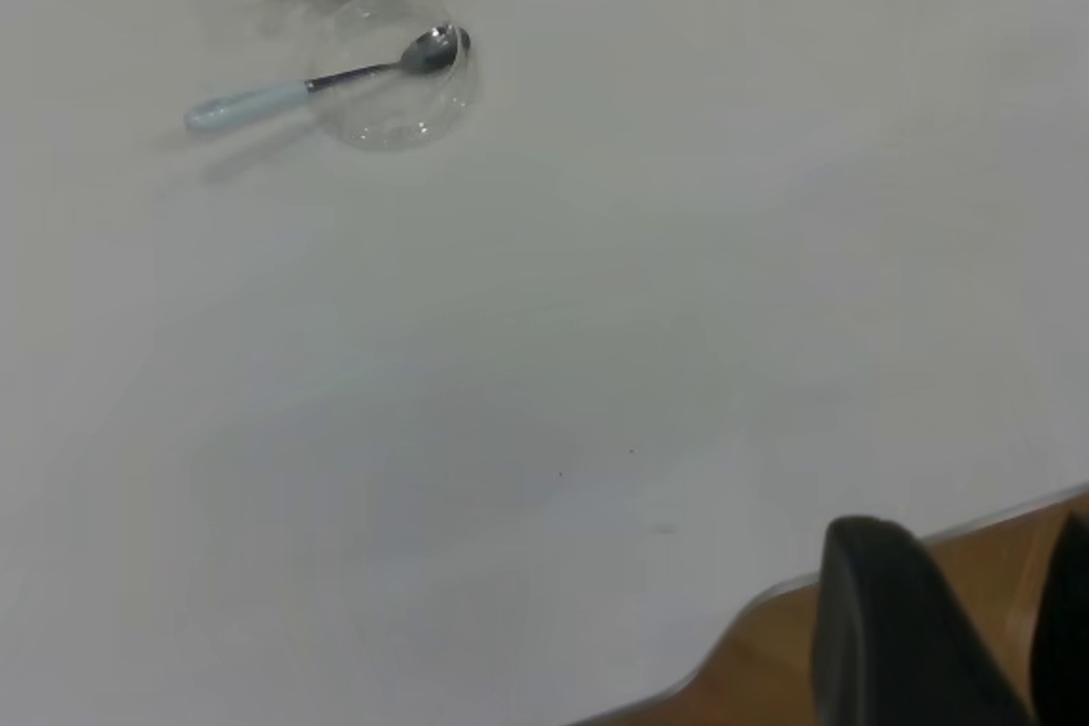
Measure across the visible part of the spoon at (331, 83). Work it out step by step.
Actual size ≈ 14.9 cm
Edge pixels: (189, 130), (470, 38)
Size in pixels = √((470 − 189)² + (130 − 38)²) = 296 px
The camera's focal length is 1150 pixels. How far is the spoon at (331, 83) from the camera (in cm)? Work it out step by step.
Depth = focal length × actual size / size in pixels = 1150 × 14.9 / 296 = 57.9 cm
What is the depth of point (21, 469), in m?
0.511
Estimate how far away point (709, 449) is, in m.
0.495
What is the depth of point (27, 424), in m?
0.520
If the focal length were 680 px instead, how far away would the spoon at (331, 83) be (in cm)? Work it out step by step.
Depth = focal length × actual size / size in pixels = 680 × 14.9 / 296 = 34.2 cm
